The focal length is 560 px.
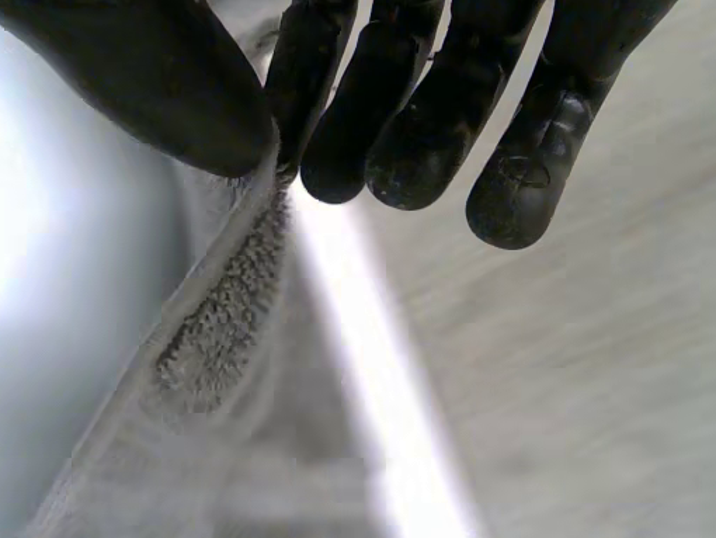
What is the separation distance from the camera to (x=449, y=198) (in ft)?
2.23

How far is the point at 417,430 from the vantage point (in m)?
0.62

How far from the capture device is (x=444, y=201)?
683 millimetres

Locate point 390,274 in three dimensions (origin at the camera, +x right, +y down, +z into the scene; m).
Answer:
(0.041, 0.007, 0.701)

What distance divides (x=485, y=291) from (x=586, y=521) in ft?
0.81

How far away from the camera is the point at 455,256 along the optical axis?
2.173ft

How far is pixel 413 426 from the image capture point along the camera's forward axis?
615 millimetres

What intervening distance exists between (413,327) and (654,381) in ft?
0.84

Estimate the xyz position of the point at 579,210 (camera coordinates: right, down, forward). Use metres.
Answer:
(0.237, -0.064, 0.601)

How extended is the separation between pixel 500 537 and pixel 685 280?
1.034 ft

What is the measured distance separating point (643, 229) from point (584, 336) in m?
0.12

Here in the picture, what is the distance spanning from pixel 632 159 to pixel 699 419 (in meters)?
0.26

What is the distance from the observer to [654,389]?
21.05 inches

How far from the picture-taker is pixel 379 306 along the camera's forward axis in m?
0.69

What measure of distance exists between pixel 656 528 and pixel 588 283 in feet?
0.76

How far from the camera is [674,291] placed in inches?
21.32

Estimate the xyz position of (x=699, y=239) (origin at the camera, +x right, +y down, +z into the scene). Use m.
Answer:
(0.327, -0.029, 0.539)

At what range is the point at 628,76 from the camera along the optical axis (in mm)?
600
